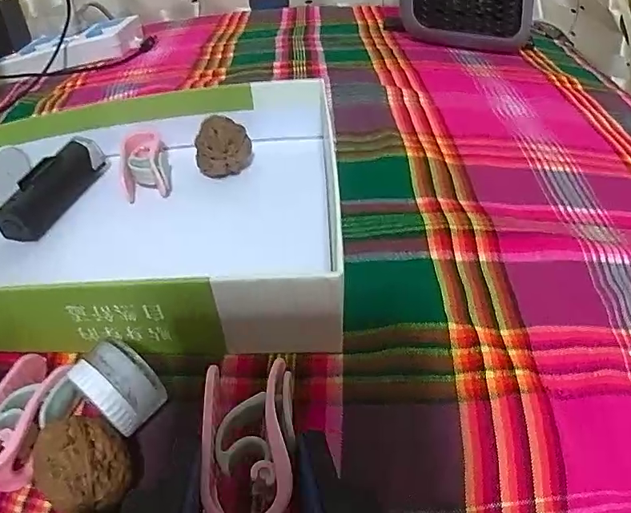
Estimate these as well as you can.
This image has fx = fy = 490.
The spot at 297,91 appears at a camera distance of 245 mm.
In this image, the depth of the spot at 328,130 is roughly 204 mm.
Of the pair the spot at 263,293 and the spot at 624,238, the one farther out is the spot at 624,238.
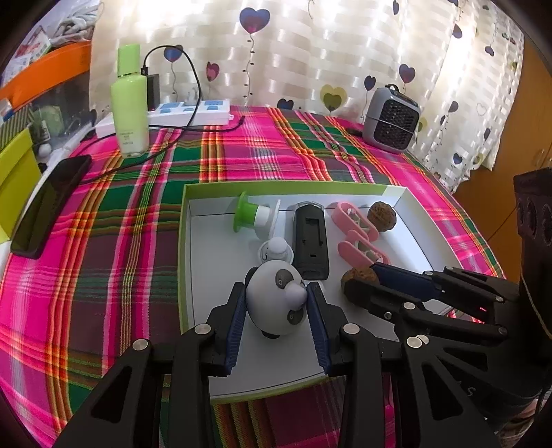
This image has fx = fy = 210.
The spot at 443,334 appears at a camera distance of 70 mm.
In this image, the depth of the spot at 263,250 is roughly 149 mm.
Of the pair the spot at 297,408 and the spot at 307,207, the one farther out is the spot at 307,207.
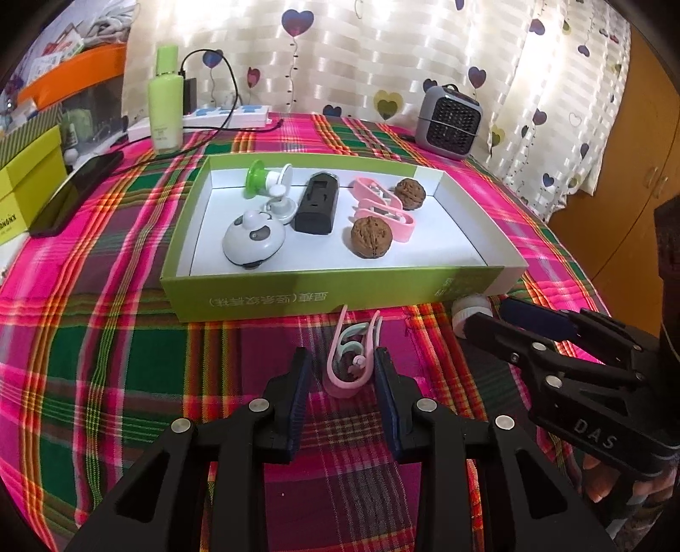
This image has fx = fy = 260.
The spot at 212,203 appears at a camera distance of 193 mm.
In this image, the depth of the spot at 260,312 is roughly 130 mm.
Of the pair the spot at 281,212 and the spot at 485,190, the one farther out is the spot at 485,190.
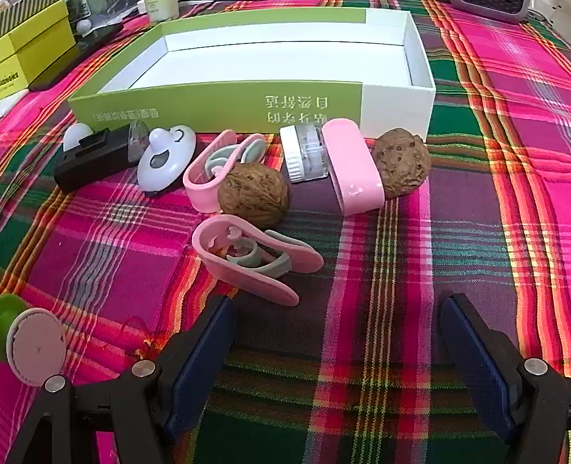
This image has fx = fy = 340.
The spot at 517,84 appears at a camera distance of 206 mm.
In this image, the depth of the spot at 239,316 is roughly 124 mm.
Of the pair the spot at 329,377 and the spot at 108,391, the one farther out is the spot at 329,377.
